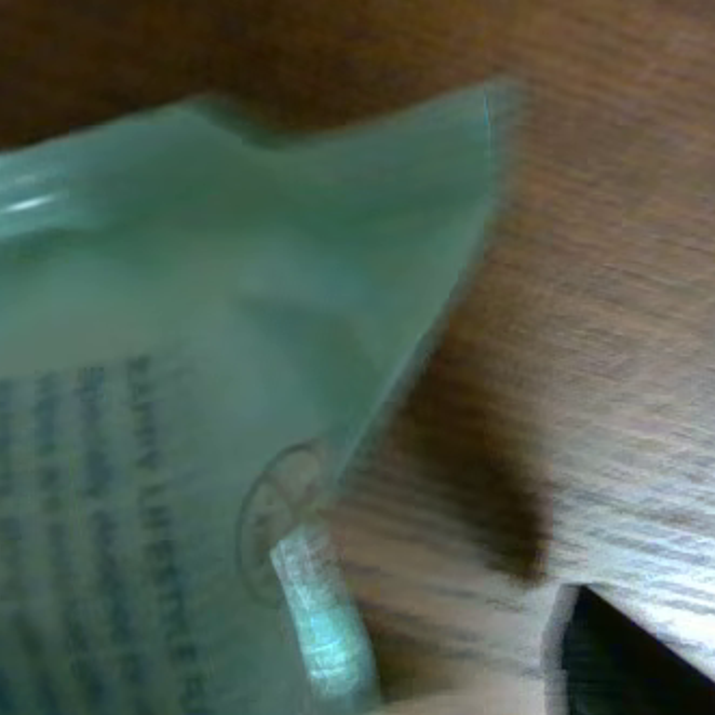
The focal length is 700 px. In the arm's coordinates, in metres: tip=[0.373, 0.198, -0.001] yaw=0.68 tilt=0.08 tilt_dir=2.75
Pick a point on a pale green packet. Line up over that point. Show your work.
Pale green packet: pixel (35, 361)
Going straight down, the gripper lands at: (342, 606)
Gap right in the image: about -0.033 m
Gap up in the image: about 0.040 m
Image right, in the arm's axes = (cos(yaw), sin(yaw)) = (cos(0.68), sin(0.68)) = (0.778, 0.629)
Image up, in the arm's axes = (-sin(yaw), cos(yaw)) = (-0.629, 0.778)
Move = gap right * image right + gap up * image up = -0.033 * (0.778, 0.629) + 0.040 * (-0.629, 0.778) = (-0.051, 0.010) m
Goal = tip + move = (0.373, 0.198) + (-0.051, 0.010) = (0.322, 0.208) m
Length of the move = sqrt((-0.051)^2 + 0.010^2) = 0.052 m
Already lined up (within 0.02 m)? 0.052 >= 0.02, so no
